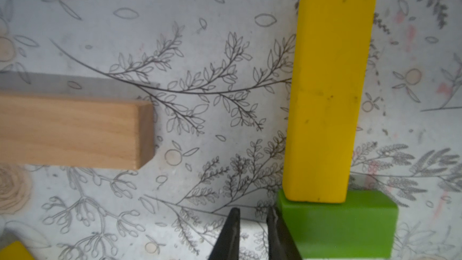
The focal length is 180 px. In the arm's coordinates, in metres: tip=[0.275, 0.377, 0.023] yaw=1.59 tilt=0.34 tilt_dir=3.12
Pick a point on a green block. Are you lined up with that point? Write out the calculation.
Green block: pixel (349, 230)
Spot straight below the gripper: (254, 206)
Error right in the picture ≈ 0.048 m
Error up in the picture ≈ -0.003 m
Picture right, in the arm's axes = (cos(yaw), sin(yaw)) = (cos(1.59), sin(1.59)) = (-0.019, 1.000)
Picture up, in the arm's axes = (-sin(yaw), cos(yaw)) = (-1.000, -0.019)
Move = error right · picture right + error up · picture up = 0.048 · (-0.019, 1.000) + (-0.003) · (-1.000, -0.019) = (0.002, 0.048) m
Goal = tip + move = (0.275, 0.377) + (0.002, 0.048) = (0.277, 0.425) m
Distance to move = √(0.002² + 0.048²) = 0.048 m
Lined up (within 0.02 m)? 0.048 ≥ 0.02, so no
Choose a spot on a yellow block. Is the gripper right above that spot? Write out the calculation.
Yellow block: pixel (335, 11)
Spot straight below the gripper: (254, 206)
Error right in the picture ≈ 0.032 m
Error up in the picture ≈ 0.092 m
Picture right, in the arm's axes = (cos(yaw), sin(yaw)) = (cos(1.59), sin(1.59)) = (-0.019, 1.000)
Picture up, in the arm's axes = (-sin(yaw), cos(yaw)) = (-1.000, -0.019)
Move = error right · picture right + error up · picture up = 0.032 · (-0.019, 1.000) + 0.092 · (-1.000, -0.019) = (-0.093, 0.030) m
Goal = tip + move = (0.275, 0.377) + (-0.093, 0.030) = (0.182, 0.407) m
Distance to move = √((-0.093)² + 0.030²) = 0.098 m
Lined up (within 0.02 m)? 0.098 ≥ 0.02, so no
